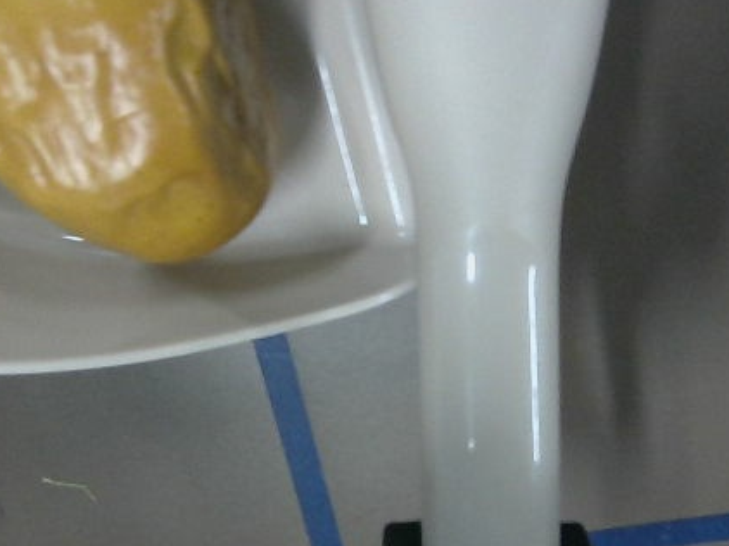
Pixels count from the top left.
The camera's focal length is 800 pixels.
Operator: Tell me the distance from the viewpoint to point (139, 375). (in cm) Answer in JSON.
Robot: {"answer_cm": 23.8}
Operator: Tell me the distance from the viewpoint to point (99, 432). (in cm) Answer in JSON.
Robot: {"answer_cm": 24.6}
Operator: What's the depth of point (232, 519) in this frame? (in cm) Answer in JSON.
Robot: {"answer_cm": 25.1}
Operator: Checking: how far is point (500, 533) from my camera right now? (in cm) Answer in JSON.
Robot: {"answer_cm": 11.9}
